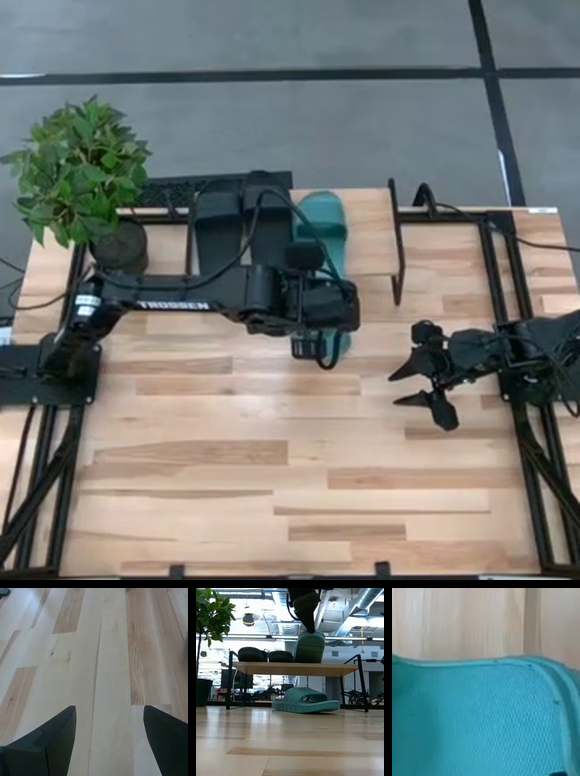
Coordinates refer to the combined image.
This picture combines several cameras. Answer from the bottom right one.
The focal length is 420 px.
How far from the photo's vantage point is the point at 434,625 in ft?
0.830

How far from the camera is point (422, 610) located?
0.263m

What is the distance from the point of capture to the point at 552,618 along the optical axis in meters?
0.376

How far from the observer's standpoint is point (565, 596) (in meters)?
0.369

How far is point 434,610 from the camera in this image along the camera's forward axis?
0.254 m

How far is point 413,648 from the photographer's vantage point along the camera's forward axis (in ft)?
0.869

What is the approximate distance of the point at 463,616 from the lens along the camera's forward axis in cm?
23.8
